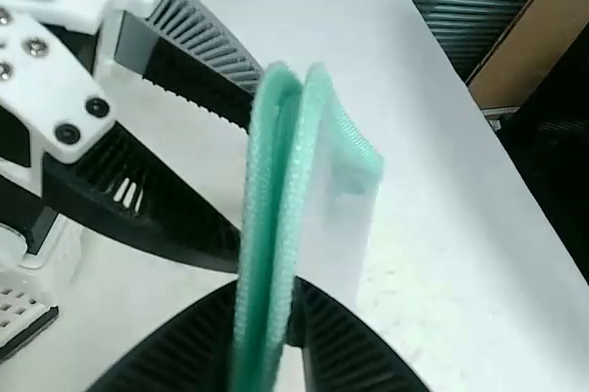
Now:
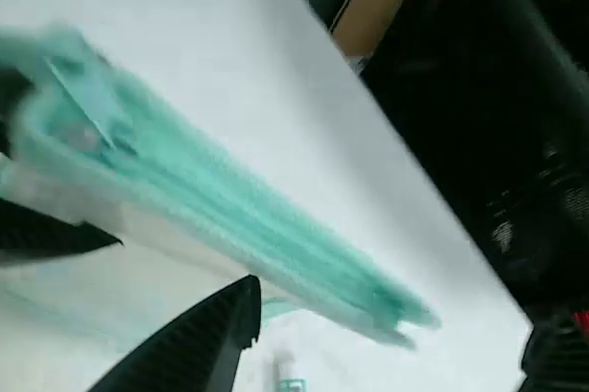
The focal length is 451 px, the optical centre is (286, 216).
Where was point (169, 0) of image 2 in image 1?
[336, 55]
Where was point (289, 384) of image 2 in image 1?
out of view
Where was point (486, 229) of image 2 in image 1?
out of view
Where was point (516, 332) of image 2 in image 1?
out of view
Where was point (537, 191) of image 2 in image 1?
out of view
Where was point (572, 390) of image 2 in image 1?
on the gripper
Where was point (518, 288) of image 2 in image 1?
out of view
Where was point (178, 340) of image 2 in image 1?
on the gripper
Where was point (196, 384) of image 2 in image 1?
on the gripper
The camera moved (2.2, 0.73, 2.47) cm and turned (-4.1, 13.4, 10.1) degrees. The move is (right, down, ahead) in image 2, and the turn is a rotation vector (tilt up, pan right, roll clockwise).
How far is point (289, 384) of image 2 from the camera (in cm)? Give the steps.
Match in image 1: out of view, so can't triangulate
Estimated depth ≈ 34.0 cm
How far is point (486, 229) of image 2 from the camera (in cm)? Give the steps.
Match in image 1: out of view, so can't triangulate
Estimated depth ≈ 62.1 cm
